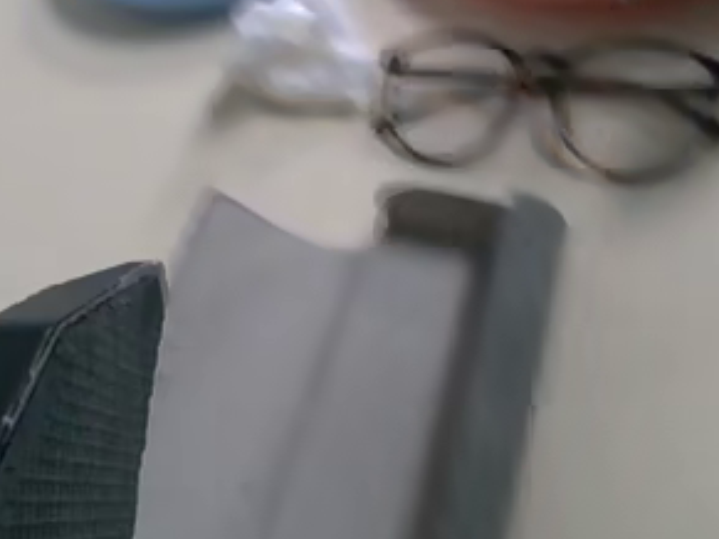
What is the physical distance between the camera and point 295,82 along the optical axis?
38.1 cm

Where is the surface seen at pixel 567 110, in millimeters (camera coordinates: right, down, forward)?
(74, -57, 346)

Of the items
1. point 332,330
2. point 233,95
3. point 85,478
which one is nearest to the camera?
point 85,478

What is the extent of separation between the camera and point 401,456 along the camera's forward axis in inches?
10.83

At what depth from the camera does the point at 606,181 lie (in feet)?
1.050

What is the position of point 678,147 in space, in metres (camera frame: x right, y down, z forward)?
(0.106, -0.041, 0.321)

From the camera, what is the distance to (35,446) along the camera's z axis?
0.070 metres

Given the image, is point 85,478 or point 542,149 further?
point 542,149

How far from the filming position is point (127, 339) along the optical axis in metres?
0.092

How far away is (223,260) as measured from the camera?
0.342m

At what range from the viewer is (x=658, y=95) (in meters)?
0.337

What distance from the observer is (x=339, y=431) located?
0.936 ft

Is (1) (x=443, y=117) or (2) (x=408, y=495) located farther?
(1) (x=443, y=117)

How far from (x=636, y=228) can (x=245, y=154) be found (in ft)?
0.503

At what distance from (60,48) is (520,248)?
0.292 meters

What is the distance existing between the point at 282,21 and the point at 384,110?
52 millimetres

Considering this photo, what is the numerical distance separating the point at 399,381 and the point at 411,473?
0.101 ft

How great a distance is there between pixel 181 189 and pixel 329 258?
78 mm

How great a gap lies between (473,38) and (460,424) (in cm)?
19.8

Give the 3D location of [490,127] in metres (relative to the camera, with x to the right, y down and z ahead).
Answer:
(0.048, -0.052, 0.352)

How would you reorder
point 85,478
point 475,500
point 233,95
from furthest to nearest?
point 233,95 → point 475,500 → point 85,478

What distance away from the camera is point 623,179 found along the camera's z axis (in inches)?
12.55

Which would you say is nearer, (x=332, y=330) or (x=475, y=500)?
(x=475, y=500)
